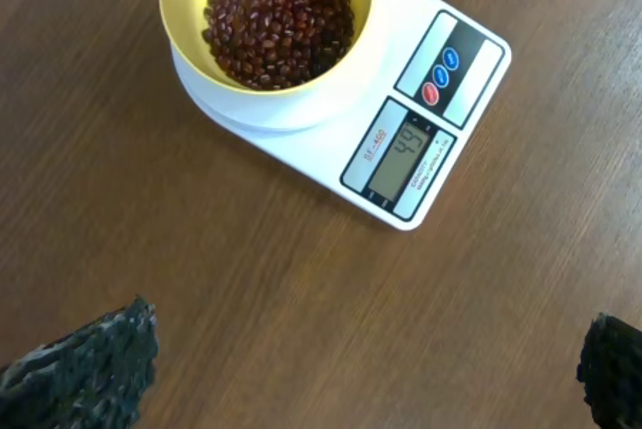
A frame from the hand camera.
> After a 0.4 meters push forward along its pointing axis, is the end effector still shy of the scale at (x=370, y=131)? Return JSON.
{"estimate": false}
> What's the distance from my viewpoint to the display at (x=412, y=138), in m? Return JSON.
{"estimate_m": 0.314}
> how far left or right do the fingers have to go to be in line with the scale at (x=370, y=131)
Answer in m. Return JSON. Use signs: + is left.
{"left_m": 0.004}
